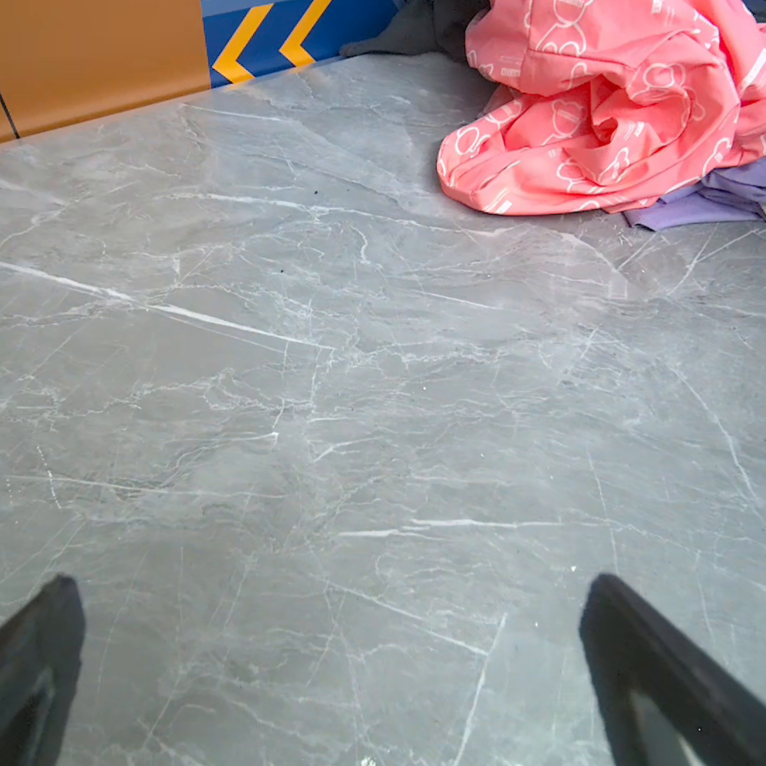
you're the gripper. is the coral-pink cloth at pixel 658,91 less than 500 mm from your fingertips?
Yes.

